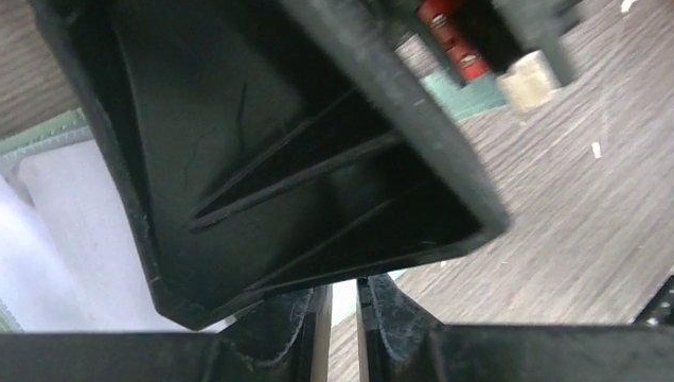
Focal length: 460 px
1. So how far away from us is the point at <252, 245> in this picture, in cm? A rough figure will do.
9 centimeters.
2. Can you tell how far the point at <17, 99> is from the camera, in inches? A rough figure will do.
5 inches.
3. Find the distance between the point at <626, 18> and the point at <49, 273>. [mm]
287 millimeters.
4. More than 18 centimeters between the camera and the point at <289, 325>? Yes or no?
No.
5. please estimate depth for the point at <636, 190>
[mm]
247 millimeters.
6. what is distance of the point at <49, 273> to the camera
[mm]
132 millimeters.
